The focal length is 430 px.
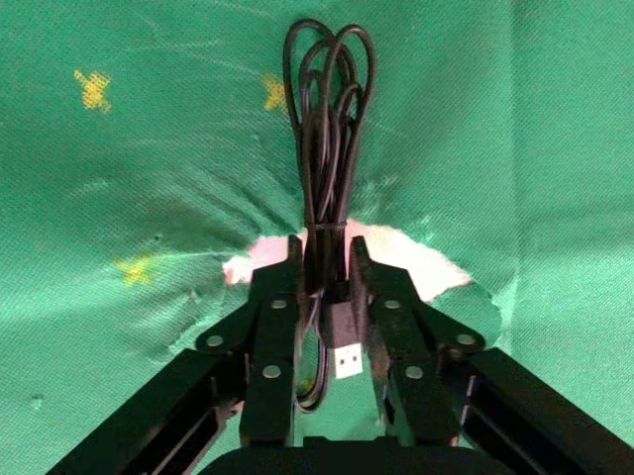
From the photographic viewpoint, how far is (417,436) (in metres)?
0.074

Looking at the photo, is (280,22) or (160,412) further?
(280,22)

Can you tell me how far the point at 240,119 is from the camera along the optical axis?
0.520 ft

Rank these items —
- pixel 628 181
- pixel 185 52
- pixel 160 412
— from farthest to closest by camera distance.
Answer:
pixel 628 181 > pixel 185 52 > pixel 160 412

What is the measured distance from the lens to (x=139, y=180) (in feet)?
0.515

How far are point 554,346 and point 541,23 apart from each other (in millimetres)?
137

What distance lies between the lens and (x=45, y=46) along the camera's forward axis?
0.144 metres

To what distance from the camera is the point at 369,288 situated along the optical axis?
12.2 centimetres

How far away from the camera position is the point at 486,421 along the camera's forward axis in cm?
9.3

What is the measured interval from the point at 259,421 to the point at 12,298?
0.440ft

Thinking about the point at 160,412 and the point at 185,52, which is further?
the point at 185,52

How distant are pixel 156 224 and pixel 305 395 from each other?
0.088 meters

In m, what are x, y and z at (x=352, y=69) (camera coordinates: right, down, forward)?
(0.012, -0.060, 0.157)

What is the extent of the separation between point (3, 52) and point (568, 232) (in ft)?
0.748

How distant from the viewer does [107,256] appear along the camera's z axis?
16.0cm

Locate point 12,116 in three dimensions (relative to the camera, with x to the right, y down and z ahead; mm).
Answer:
(-107, -43, 146)

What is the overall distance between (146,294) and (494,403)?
12.8 cm

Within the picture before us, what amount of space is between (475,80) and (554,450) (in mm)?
137

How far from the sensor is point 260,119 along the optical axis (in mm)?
160

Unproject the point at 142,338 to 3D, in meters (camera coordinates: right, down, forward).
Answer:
(-0.070, 0.040, 0.168)

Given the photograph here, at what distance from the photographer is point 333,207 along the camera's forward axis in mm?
147

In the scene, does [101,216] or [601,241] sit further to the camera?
[601,241]

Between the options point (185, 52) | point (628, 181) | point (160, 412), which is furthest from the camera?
point (628, 181)
